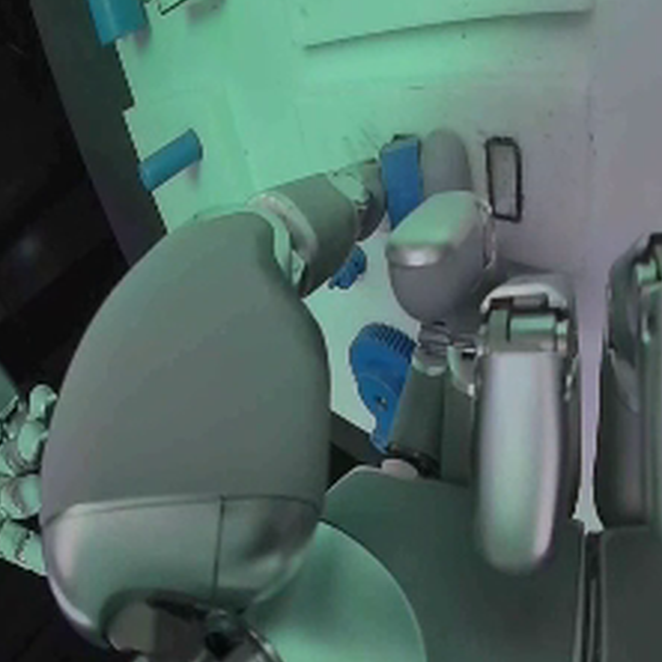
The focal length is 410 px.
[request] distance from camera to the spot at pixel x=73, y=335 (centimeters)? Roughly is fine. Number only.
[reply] 115
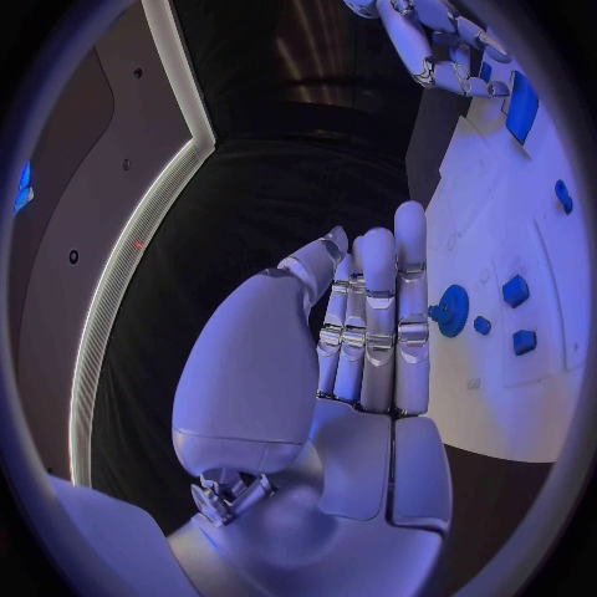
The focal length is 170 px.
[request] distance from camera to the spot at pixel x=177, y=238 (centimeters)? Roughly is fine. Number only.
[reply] 95
